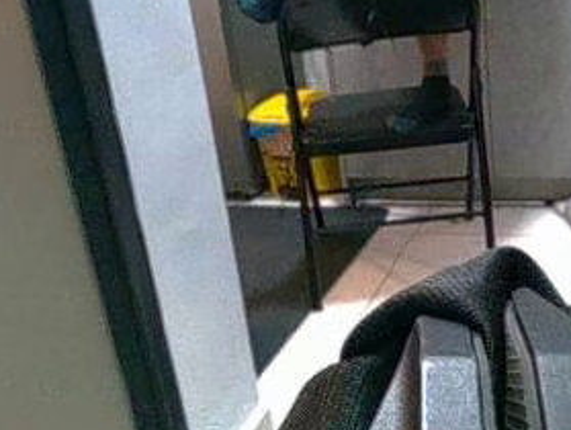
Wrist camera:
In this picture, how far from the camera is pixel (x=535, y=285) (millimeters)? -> 109
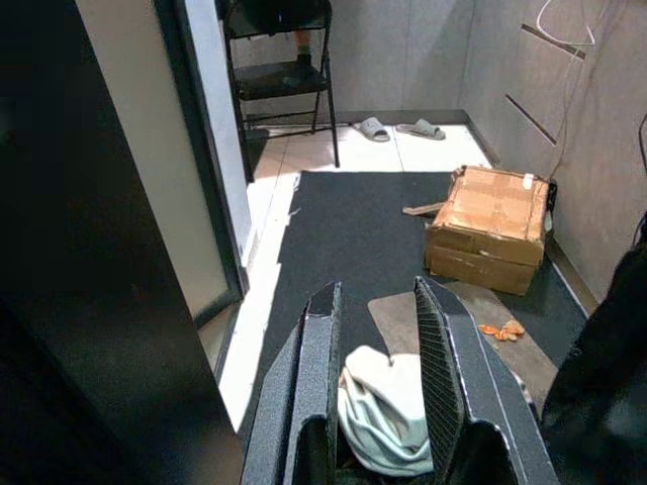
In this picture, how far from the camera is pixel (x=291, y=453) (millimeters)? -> 64
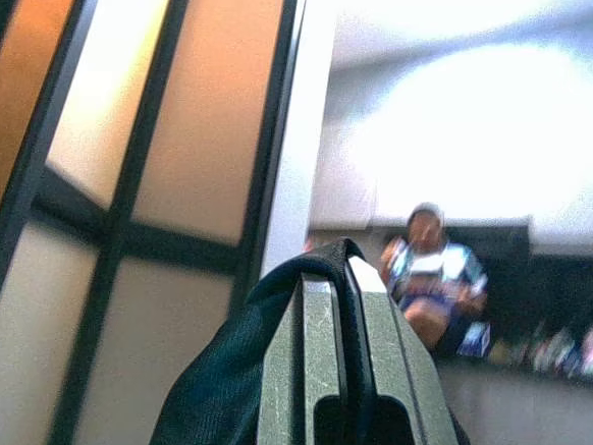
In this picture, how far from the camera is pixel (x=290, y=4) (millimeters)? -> 1069
